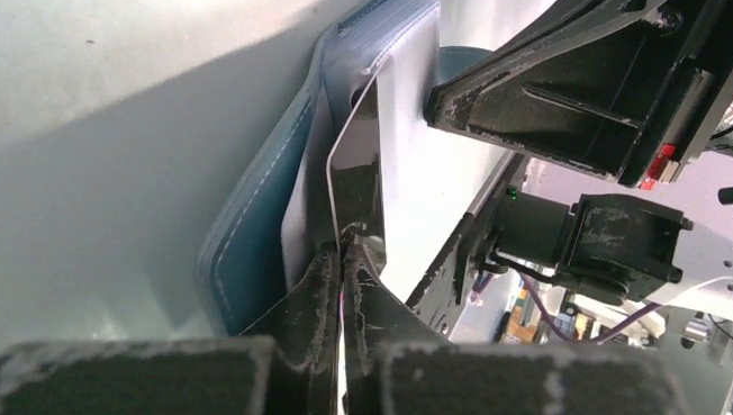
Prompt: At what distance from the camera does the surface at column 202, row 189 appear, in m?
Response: 0.122 m

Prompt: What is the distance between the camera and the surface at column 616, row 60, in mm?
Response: 188 mm

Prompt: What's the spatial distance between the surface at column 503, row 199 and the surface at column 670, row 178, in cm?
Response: 27.1 cm

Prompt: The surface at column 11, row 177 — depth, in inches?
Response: 3.1 in

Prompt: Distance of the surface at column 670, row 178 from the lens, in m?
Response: 0.192 m

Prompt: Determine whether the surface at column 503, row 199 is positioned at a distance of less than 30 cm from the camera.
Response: No

